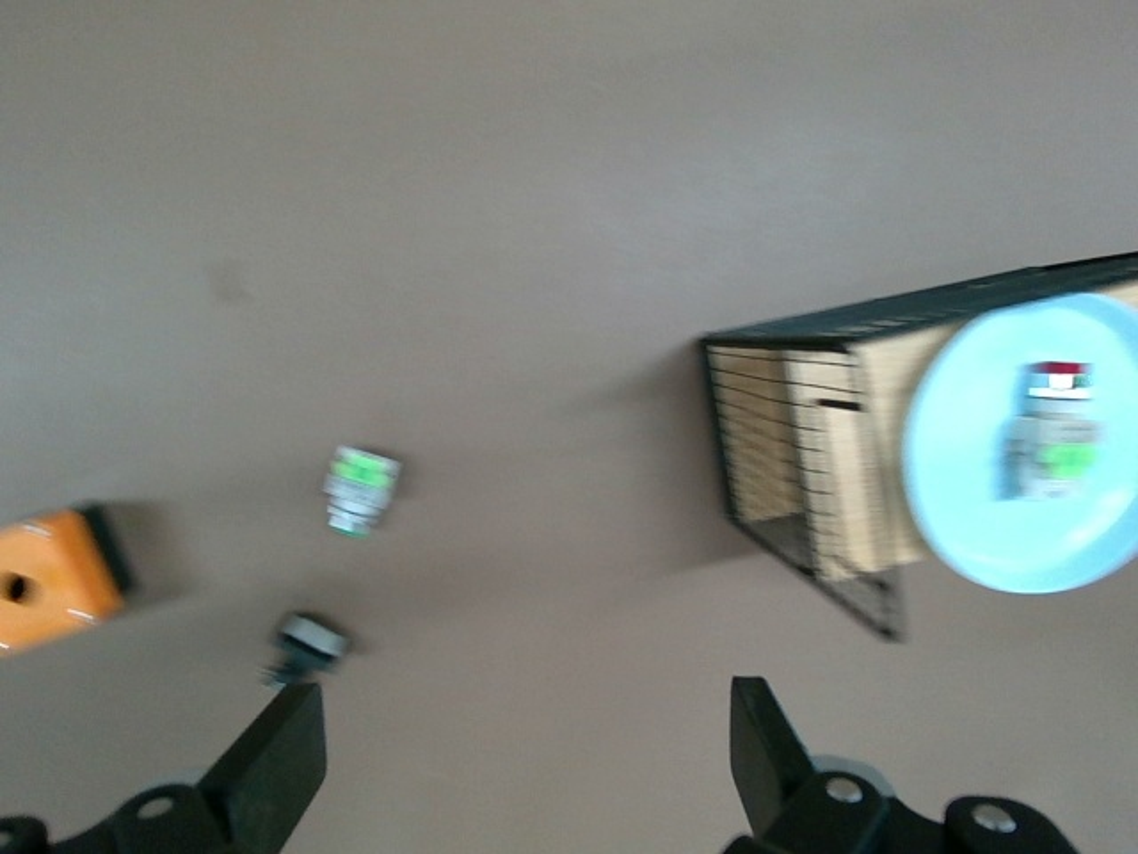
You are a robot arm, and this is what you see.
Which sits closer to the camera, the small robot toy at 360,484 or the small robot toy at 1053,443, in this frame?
small robot toy at 1053,443

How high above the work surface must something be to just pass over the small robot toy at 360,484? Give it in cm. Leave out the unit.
2.7

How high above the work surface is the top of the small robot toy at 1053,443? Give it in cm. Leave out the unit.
19.2

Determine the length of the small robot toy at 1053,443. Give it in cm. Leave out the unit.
8.1

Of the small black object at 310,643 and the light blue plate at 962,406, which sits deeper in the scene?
small black object

